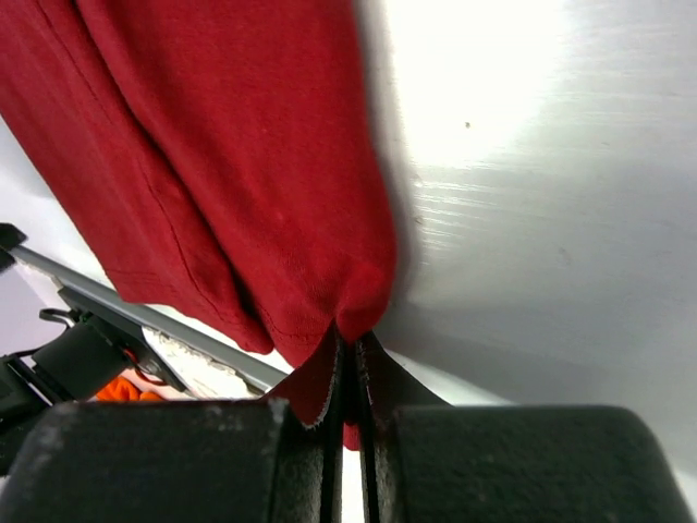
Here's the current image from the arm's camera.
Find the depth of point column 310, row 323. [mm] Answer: 149 millimeters
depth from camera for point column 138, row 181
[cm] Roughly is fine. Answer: 16 centimeters
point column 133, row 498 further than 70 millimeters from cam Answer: nope
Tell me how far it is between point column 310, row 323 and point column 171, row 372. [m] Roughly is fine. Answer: 0.26 meters
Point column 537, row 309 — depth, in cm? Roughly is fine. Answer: 10 centimeters
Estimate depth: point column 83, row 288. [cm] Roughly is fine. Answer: 39 centimeters
